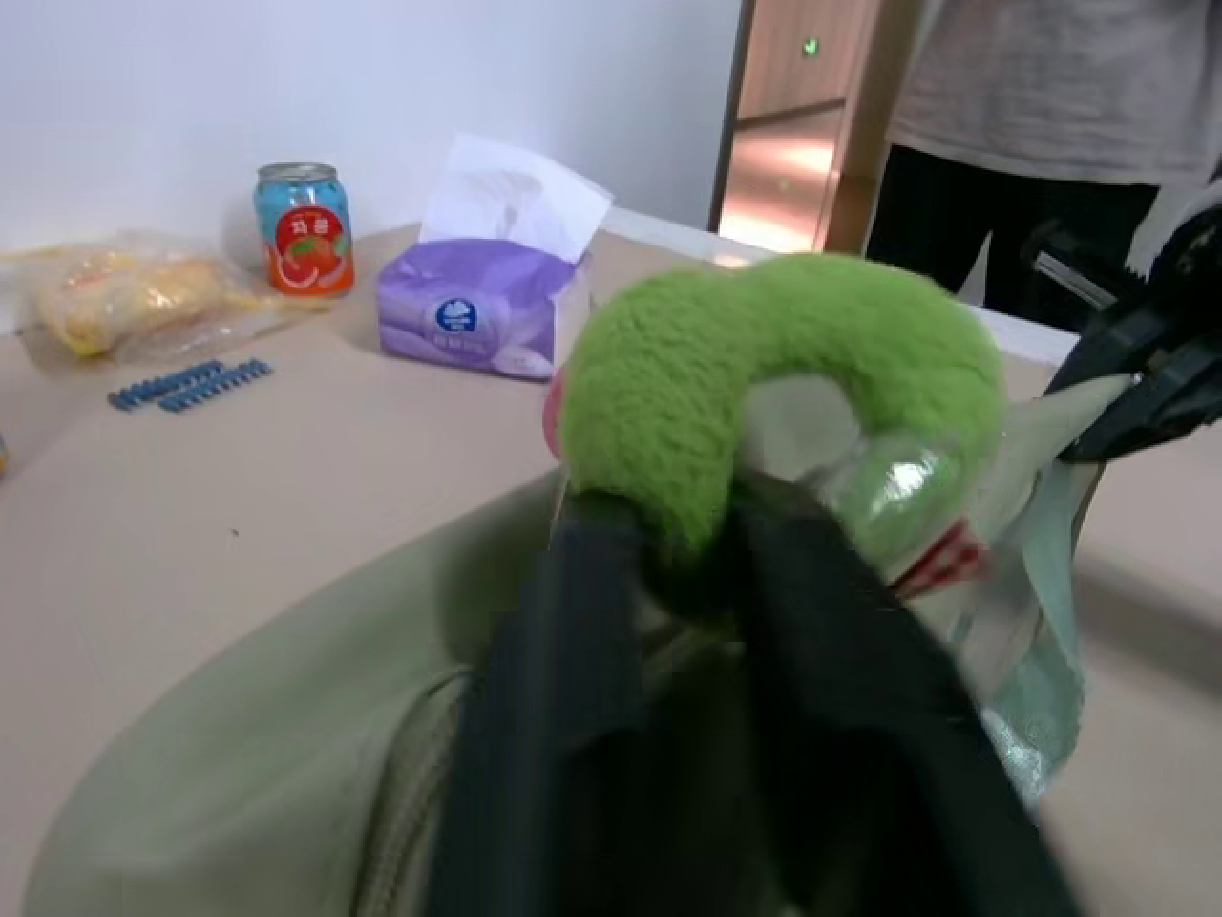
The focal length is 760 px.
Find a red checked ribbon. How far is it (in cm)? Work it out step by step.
Position in the image: (957, 558)
Edges: (920, 595), (976, 541)
Size in the image = sqrt((976 - 920)**2 + (595 - 541)**2) = 78 px
True size ~ 1.1 cm
Distance = focal length * true size / size in the image = 760 * 1.1 / 78 = 10.7 cm
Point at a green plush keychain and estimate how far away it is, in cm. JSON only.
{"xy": [663, 367], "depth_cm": 8.7}
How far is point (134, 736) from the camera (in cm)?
8.9
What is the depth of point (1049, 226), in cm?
25.0
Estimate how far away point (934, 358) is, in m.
0.095
